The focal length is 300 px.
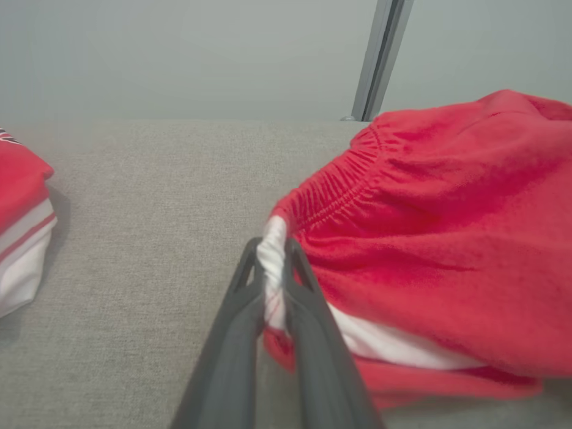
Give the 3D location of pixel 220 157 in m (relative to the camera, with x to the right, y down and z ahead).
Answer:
(-0.063, -0.055, 0.292)

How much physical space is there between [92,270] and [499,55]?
2.771ft

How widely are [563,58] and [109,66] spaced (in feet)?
3.22

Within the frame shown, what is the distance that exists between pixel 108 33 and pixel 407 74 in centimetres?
60.5

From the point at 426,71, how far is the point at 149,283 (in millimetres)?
716

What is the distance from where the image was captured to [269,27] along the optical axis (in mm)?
555

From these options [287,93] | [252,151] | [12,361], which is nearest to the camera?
[12,361]

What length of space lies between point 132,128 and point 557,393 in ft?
1.33

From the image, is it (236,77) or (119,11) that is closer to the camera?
(119,11)

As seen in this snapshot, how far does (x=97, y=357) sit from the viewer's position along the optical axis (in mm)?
151

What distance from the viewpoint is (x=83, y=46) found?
52.8 cm

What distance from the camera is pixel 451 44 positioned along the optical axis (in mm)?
624

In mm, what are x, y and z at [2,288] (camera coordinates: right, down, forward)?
(-147, 39, 150)

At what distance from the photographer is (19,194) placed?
0.549 feet

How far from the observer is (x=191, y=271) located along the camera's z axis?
190 mm

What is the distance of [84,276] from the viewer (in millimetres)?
181

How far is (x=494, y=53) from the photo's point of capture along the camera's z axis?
2.119 feet

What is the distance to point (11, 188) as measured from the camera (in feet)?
0.56

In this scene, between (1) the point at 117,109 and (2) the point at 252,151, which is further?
(1) the point at 117,109

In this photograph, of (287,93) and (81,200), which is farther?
(287,93)

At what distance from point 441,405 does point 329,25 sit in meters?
0.62

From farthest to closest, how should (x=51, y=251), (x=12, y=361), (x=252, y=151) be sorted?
(x=252, y=151) > (x=51, y=251) > (x=12, y=361)

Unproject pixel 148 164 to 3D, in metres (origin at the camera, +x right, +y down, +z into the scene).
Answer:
(-0.126, -0.046, 0.274)
